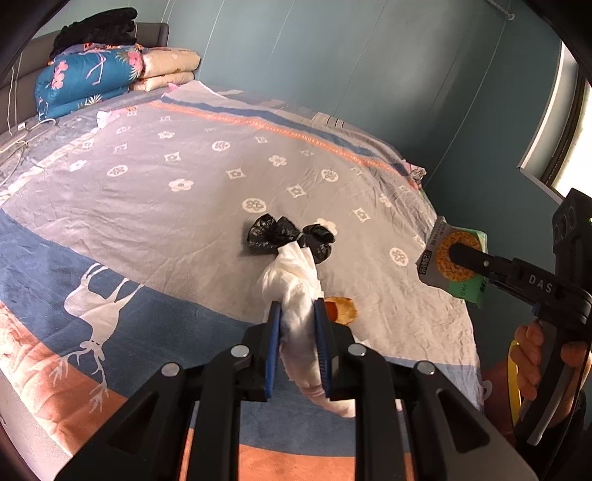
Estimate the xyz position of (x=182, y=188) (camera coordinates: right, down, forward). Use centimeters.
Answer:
(-20.7, -11.5, 36.8)

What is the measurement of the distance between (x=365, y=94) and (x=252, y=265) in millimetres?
1561

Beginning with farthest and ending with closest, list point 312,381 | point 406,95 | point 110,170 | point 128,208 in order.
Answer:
point 406,95 → point 110,170 → point 128,208 → point 312,381

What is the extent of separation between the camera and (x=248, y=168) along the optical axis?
0.472 meters

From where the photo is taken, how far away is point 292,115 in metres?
0.768

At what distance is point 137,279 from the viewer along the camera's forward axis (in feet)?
0.729

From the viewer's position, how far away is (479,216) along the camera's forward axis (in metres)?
0.846

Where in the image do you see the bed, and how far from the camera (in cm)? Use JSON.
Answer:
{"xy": [155, 178], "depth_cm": 36.3}

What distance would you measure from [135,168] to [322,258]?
16.36 inches

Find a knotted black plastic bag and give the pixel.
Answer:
(285, 237)

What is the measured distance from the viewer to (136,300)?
0.666 ft

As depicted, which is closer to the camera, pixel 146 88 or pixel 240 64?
pixel 146 88

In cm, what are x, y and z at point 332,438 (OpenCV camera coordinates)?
(3.5, 18.2, 16.4)

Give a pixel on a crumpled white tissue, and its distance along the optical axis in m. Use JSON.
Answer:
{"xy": [292, 285], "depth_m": 0.122}

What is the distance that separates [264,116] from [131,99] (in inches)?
32.78

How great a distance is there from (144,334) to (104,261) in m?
0.119

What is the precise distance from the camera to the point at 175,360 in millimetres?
177

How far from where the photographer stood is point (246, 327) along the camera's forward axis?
0.771 ft

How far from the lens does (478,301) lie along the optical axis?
0.486ft

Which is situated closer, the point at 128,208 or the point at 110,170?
the point at 128,208
